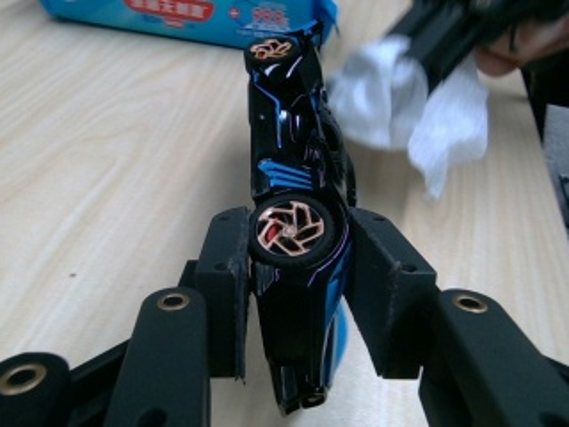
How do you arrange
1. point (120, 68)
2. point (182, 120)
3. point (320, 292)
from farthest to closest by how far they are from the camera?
point (120, 68), point (182, 120), point (320, 292)

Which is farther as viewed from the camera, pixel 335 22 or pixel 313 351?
pixel 335 22

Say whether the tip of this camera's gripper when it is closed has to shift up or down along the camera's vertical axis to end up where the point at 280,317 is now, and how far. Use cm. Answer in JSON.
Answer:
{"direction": "down", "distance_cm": 1.7}

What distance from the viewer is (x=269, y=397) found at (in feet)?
0.425

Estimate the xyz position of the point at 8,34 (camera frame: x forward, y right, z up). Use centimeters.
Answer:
(24.8, -18.8, 12.2)

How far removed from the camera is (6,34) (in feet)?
0.814

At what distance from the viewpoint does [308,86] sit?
4.96 inches

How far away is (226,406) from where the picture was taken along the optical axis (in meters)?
0.125

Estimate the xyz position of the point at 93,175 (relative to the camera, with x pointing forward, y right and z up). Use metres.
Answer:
(0.180, -0.092, 0.018)

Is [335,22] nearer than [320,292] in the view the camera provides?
No

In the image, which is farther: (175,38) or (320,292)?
(175,38)

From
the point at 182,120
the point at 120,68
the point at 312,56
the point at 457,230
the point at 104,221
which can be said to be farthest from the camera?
the point at 120,68

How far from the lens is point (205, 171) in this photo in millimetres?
194

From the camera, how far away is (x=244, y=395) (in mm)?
128

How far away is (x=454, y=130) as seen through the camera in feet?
0.526

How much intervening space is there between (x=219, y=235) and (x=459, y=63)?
0.123 m

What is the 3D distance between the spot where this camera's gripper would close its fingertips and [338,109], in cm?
6.1

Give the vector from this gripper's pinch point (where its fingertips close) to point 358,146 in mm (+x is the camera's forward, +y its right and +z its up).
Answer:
(113, 38, 45)

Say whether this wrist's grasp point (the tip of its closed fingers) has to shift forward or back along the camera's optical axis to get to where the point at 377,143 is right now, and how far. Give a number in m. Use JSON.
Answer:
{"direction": "forward", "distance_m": 0.036}

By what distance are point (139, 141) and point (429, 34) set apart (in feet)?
0.474

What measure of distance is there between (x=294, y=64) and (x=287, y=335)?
0.089 m

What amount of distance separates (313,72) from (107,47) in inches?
7.51

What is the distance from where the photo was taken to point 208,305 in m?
0.071

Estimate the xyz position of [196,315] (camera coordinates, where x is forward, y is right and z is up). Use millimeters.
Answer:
(64, -15, -17)

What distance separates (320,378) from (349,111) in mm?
97

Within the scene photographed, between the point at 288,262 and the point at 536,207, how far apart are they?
0.621ft

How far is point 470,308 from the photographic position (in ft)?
0.226
